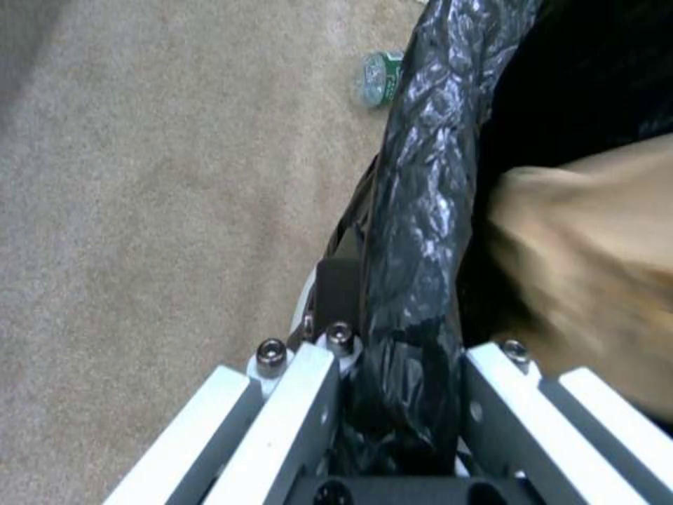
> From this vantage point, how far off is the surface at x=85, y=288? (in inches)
14.8 in
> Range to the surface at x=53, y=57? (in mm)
427 mm
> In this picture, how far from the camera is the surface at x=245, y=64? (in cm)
50.2 cm
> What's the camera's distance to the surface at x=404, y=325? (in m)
0.075 m
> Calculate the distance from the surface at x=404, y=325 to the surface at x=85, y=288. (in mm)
421 mm
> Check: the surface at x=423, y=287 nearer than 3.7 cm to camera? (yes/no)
no
